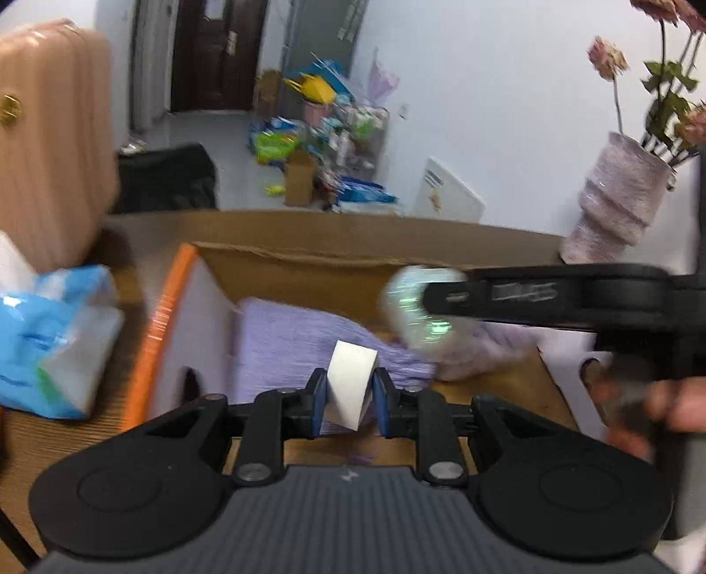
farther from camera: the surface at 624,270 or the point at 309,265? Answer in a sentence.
Of the surface at 624,270 and the point at 309,265, the camera is farther from the point at 309,265.
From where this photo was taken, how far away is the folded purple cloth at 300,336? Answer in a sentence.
The z-distance from the camera to the folded purple cloth at 300,336 is 7.7 inches.
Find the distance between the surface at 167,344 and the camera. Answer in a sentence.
From where the picture was taken, the surface at 167,344 is about 5.6 inches away.
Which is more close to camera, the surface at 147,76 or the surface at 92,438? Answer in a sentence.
Comparing how far the surface at 147,76 and the surface at 92,438 are from the camera, the nearer is the surface at 92,438.
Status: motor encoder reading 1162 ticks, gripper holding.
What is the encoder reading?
The encoder reading is 1162 ticks.
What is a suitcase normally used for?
It is used to carry clothes and belongings when travelling.
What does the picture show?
A black gripper holds a small white block over a table with a purple cloth, while another black device, a pink suitcase and a vase of flowers are nearby.
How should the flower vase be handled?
Gently, keeping it upright.
